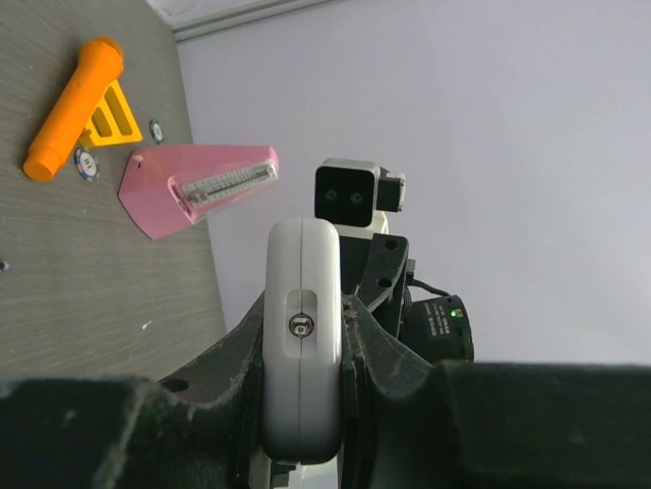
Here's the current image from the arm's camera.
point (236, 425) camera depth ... 7 cm
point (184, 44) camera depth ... 92 cm
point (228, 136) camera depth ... 90 cm
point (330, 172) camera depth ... 30 cm
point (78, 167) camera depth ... 48 cm
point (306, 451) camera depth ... 9 cm
